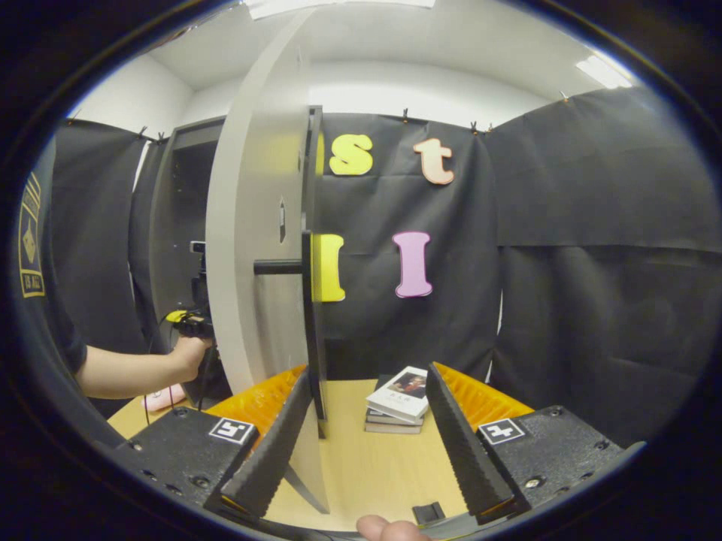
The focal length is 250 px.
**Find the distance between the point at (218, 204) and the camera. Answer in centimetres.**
9.7 centimetres

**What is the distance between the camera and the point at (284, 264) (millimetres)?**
136 millimetres

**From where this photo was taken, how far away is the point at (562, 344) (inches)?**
24.1 inches

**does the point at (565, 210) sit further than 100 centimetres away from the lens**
nope

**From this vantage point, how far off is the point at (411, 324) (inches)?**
37.7 inches

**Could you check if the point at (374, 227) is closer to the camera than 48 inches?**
yep

